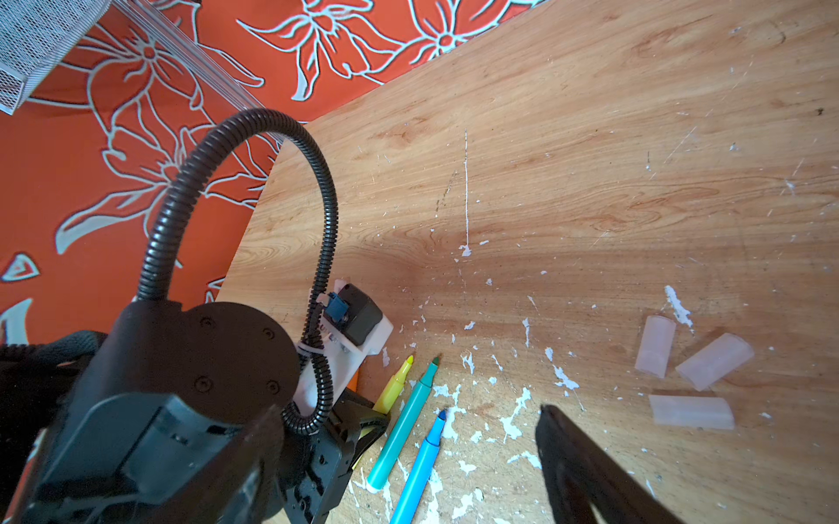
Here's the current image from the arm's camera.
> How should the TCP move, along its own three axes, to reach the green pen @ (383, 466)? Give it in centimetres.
Left by 2.6 centimetres, then down by 18.9 centimetres, then forward by 9.5 centimetres
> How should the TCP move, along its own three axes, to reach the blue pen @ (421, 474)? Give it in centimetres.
Right by 0.7 centimetres, then down by 17.4 centimetres, then forward by 8.1 centimetres
